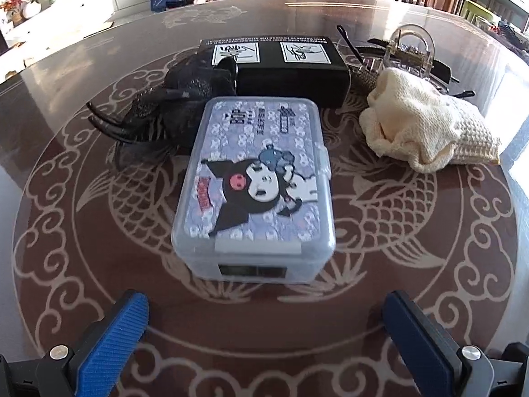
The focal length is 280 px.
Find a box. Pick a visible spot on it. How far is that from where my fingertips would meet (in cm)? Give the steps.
Where the fingertips would meet: pixel (262, 285), depth ~ 13.1 cm
Box: pixel (254, 218), depth ~ 9.3 cm
Ahead = object depth - fingertip depth = 9.3 - 13.1 = -3.8 cm
Right of the fingertips ~ -0.3 cm
Down from the fingertips ~ -3.3 cm
Total distance = sqrt(ahead**2 + right**2 + down**2) = sqrt((-3.8)**2 + (-0.3)**2 + (-3.3)**2) = 5.0 cm
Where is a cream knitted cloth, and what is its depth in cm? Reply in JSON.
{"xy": [413, 123], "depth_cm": 11.6}
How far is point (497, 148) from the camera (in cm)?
13.3
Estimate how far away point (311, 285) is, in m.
0.11
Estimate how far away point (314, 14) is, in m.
0.30
